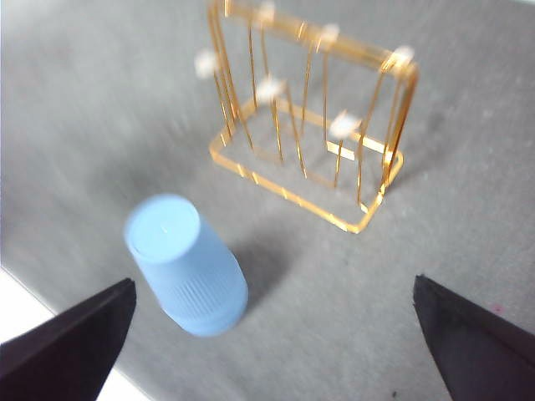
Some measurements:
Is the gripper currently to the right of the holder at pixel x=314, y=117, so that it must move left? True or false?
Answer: False.
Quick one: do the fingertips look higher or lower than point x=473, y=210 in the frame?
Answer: Lower.
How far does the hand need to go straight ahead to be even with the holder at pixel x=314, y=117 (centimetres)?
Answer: 43.5
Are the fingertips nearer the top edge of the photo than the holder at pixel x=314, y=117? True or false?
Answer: False.
